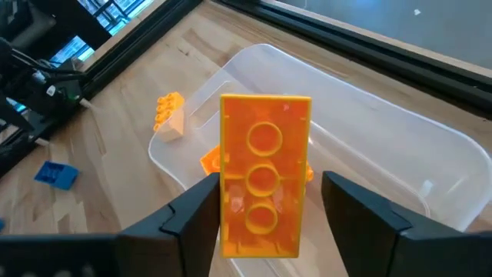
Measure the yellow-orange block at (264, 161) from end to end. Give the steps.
Actual span ≈ 5.9 cm
Endpoints: (263, 256), (265, 95)
Span in the image = sqrt((265 - 263)^2 + (256 - 95)^2) = 161 px
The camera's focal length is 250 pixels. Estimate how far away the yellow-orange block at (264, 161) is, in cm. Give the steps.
Distance = focal length * actual span / span in the image = 250 * 5.9 / 161 = 9.2 cm
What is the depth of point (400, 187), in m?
0.193
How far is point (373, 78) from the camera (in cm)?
25.1
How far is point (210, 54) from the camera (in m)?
0.394
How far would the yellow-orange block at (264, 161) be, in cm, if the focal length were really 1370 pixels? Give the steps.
Distance = focal length * actual span / span in the image = 1370 * 5.9 / 161 = 50.2 cm
